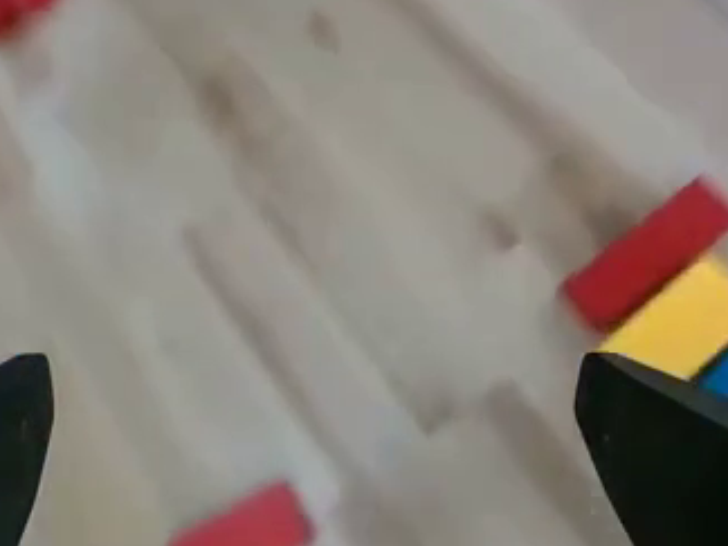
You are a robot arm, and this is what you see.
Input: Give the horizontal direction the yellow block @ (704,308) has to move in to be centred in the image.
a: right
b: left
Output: b: left
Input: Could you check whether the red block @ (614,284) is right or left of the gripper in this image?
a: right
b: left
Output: a: right
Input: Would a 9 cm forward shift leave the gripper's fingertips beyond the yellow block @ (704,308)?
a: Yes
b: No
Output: b: No
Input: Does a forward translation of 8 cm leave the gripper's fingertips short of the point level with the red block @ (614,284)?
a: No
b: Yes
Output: b: Yes
